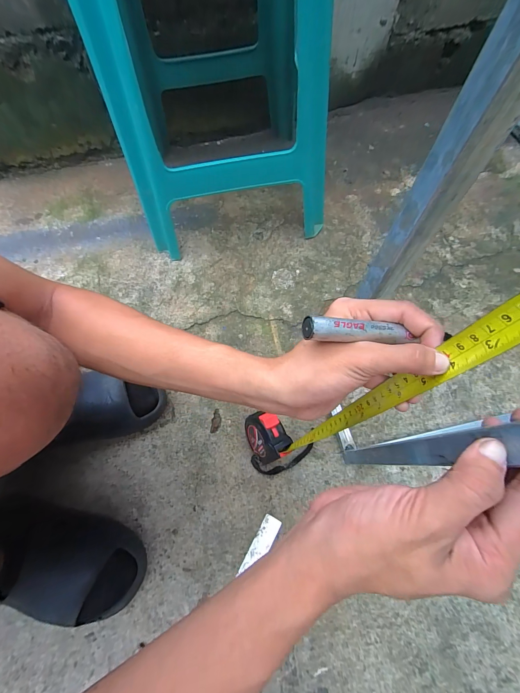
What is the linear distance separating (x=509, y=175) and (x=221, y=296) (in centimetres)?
73.2

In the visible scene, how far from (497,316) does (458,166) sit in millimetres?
82

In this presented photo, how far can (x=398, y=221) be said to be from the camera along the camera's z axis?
183 mm

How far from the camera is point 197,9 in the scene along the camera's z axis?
56.7 cm

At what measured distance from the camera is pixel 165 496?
466mm

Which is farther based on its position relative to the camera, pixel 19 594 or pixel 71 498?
pixel 71 498

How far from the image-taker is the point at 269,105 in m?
0.705

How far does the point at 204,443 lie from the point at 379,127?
2.926 ft

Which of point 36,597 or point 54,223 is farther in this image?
point 54,223

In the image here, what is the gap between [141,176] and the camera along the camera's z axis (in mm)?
496

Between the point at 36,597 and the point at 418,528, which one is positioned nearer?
the point at 418,528

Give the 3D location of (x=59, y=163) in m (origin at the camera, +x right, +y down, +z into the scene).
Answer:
(-0.513, -0.467, 0.740)

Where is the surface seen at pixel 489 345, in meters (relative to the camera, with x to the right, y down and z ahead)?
(0.133, -0.001, 0.168)

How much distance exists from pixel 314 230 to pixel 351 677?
739 millimetres

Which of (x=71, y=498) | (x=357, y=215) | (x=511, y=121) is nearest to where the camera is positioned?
(x=511, y=121)

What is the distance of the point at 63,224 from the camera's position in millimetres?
682

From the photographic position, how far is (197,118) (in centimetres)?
71.8

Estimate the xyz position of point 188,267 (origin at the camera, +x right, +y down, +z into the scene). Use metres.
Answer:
(-0.155, -0.171, 0.628)

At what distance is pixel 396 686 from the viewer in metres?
0.371

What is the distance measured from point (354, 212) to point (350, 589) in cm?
69.8

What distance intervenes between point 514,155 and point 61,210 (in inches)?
43.16

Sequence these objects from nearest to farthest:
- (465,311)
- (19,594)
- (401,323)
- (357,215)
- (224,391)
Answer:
(401,323) < (224,391) < (19,594) < (465,311) < (357,215)

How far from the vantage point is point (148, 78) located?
0.619 meters
